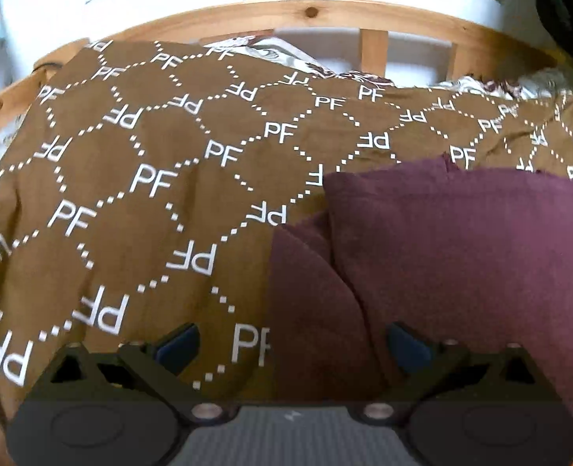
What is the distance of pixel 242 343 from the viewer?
173 mm

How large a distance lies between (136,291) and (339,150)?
22.7 centimetres

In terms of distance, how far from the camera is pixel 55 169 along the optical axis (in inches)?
6.94

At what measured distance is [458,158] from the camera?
27.1 cm

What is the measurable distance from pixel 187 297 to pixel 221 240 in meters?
0.05

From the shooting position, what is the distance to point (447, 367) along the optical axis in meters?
0.07

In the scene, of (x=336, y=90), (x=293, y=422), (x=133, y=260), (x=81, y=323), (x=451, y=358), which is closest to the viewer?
(x=293, y=422)

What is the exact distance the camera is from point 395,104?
32.6 centimetres

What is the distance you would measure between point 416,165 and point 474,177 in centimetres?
6.6

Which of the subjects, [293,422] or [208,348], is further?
[208,348]

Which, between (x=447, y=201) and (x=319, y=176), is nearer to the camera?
(x=447, y=201)

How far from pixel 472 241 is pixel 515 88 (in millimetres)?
407

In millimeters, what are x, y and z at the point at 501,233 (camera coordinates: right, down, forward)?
(187, -4, 207)

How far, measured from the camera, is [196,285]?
0.19m

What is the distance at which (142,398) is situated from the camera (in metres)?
0.06

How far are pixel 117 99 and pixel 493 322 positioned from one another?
0.37m

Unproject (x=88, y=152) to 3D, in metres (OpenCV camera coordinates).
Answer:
(-0.162, -0.070, 0.195)

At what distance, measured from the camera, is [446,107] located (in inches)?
12.59

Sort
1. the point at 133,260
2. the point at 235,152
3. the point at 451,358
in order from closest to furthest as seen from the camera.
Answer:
the point at 451,358, the point at 133,260, the point at 235,152

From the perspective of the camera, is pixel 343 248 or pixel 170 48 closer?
pixel 343 248

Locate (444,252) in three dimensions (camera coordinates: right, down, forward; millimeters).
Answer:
(122, 13, 204)

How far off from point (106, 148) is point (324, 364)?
9.04 inches

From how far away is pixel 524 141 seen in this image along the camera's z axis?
0.28 meters
